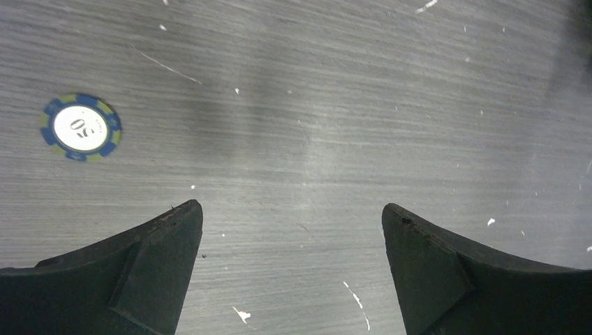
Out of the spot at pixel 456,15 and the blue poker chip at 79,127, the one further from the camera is the spot at pixel 456,15.
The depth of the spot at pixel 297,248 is 25.8 cm.
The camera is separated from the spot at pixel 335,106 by 22.8 cm.
